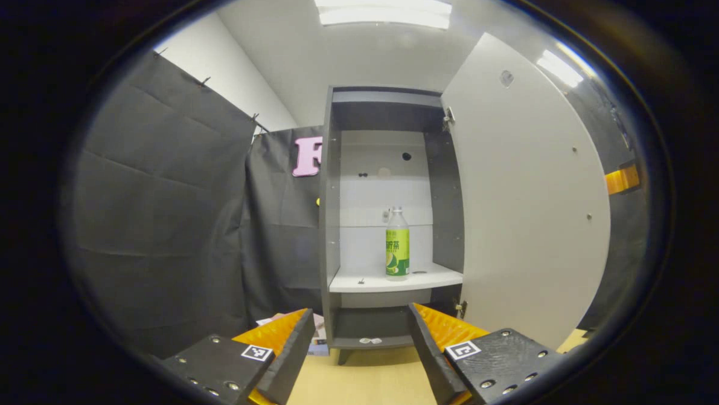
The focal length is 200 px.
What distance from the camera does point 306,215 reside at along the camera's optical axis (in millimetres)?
1053

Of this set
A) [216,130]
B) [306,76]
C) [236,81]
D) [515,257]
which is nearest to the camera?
[515,257]

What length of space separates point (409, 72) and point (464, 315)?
2.69 m

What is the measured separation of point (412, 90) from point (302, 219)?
89.2 cm

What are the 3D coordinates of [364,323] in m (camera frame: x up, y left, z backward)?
(-0.439, -0.018, -0.508)

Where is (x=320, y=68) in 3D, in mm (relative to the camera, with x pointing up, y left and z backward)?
(1880, 462, -1802)

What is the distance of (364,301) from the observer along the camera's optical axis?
621 mm

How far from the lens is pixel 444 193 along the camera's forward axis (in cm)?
60.6

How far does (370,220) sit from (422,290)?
370 mm

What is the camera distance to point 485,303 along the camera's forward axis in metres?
0.29

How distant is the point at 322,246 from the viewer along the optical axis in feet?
1.35

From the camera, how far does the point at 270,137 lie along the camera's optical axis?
1.27m

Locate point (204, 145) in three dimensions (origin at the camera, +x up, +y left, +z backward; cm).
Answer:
(36.5, 84.4, -76.1)

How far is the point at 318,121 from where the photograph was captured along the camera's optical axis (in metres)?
3.10

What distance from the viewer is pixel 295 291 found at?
91.0 centimetres

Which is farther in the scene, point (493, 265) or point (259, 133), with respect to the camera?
point (259, 133)

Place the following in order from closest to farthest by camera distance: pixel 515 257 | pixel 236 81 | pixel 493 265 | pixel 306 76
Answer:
pixel 515 257 → pixel 493 265 → pixel 236 81 → pixel 306 76

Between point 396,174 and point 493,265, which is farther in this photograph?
point 396,174

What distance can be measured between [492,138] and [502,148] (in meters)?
0.04

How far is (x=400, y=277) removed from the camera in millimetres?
467

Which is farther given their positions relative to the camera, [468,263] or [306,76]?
[306,76]

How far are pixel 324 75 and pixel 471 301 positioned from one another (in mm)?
2750

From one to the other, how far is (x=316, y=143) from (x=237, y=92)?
1.21 m
